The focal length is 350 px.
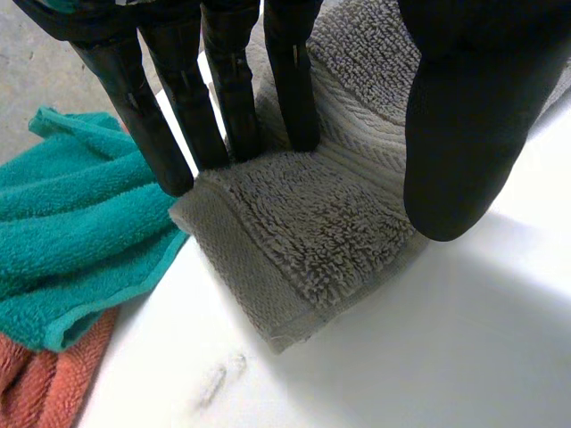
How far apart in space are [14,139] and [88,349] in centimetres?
51.1

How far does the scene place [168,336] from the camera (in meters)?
0.159

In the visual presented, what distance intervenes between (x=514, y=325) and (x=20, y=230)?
22.6 cm

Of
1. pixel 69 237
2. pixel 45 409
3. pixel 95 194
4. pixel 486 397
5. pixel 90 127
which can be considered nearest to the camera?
pixel 486 397

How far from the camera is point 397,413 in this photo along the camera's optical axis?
0.102 m

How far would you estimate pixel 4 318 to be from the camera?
0.157 m

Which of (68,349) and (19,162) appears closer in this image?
(68,349)

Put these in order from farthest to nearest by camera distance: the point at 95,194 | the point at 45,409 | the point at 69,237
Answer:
1. the point at 95,194
2. the point at 69,237
3. the point at 45,409

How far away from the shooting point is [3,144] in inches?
20.56

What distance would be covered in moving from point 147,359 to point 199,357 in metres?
0.031

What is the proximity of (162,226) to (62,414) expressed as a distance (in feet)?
0.322

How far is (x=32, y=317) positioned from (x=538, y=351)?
0.197m

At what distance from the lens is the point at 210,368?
5.42 inches

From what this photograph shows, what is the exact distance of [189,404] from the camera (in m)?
0.130

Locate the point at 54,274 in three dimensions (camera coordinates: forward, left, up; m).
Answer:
(0.187, 0.125, -0.031)

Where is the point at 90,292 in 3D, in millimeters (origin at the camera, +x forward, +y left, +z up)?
(179, 101, -39)

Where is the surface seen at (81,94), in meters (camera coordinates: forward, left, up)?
(0.554, 0.327, 0.195)

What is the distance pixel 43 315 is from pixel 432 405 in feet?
0.536

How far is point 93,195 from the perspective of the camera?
0.234 m

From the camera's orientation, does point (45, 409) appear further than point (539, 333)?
Yes

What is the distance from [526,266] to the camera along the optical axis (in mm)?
118

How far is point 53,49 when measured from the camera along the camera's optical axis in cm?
51.9

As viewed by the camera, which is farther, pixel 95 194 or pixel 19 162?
pixel 19 162
